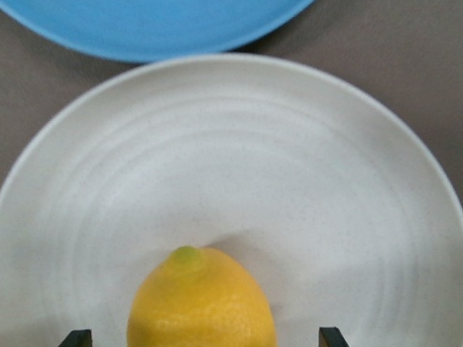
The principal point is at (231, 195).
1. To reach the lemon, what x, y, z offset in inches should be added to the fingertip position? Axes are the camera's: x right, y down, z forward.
0.0, -0.4, -0.7
